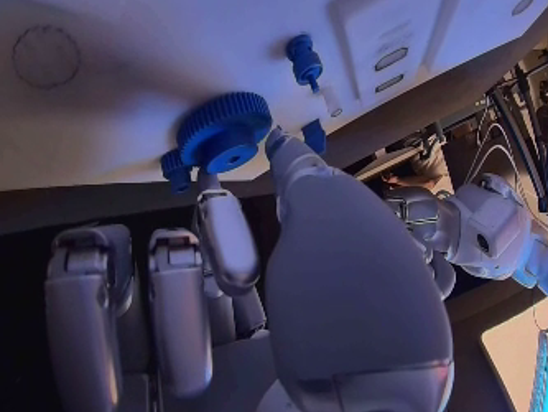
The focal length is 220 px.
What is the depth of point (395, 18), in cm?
8.1
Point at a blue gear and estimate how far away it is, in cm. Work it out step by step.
Position in the image: (226, 132)
Edges: (181, 154), (268, 111)
Span in pixels = √((268 - 181)² + (154 - 111)²) = 97 px
Real span ≈ 5.4 cm
Distance from the camera = focal length · real span / span in pixels = 220 · 5.4 / 97 = 12.2 cm
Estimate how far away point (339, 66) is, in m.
0.125
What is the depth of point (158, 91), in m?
0.086
